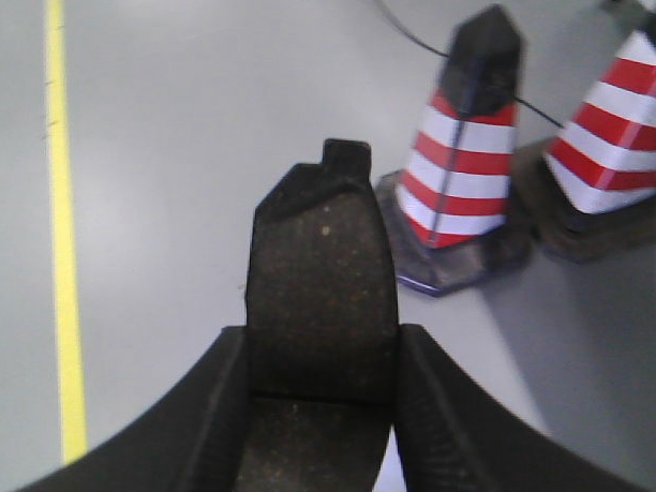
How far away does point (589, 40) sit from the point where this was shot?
1586 mm
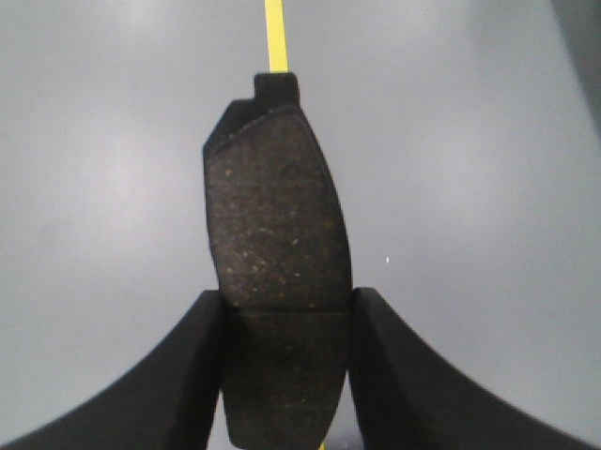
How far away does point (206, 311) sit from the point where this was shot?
109 mm
